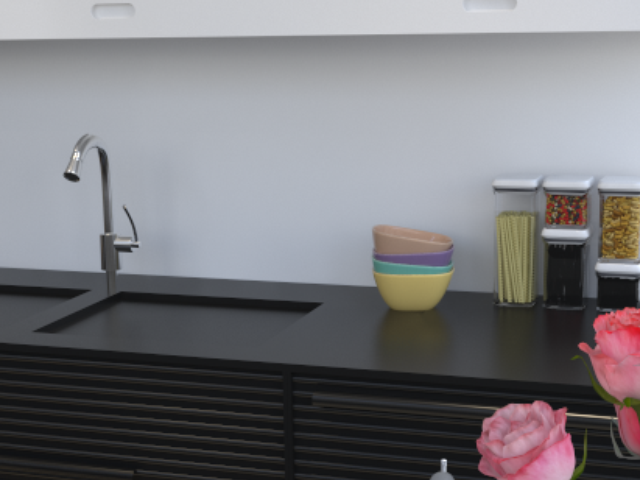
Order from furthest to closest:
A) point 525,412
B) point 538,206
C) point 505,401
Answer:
point 538,206 → point 505,401 → point 525,412

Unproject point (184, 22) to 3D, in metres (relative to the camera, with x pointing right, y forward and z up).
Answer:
(-0.33, 3.36, 0.52)

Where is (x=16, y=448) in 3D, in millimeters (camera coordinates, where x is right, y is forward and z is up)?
(-706, 3166, -483)

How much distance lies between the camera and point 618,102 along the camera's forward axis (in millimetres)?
3404

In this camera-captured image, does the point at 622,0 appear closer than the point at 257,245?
Yes

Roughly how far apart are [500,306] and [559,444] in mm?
2657

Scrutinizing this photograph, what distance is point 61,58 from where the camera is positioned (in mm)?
3864

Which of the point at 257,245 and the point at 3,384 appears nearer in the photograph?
the point at 3,384

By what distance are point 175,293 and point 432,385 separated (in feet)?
3.33

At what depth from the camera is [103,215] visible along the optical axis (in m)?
3.66

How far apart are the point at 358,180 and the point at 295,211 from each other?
0.20 m

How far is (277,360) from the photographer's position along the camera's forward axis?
2.93 metres

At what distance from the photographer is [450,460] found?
283 cm

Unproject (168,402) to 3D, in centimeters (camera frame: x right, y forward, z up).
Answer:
(-33, 302, -36)

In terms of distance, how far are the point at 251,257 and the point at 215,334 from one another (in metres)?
0.57

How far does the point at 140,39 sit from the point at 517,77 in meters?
1.03

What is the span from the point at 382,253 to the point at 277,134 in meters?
0.54

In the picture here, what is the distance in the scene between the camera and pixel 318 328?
322 centimetres

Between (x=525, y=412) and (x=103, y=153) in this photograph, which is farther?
(x=103, y=153)

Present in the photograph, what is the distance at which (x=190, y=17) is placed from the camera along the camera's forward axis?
335 cm

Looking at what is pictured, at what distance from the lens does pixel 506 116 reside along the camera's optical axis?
349cm

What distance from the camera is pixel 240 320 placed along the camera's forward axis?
338 cm

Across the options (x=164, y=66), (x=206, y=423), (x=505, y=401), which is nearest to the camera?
(x=505, y=401)
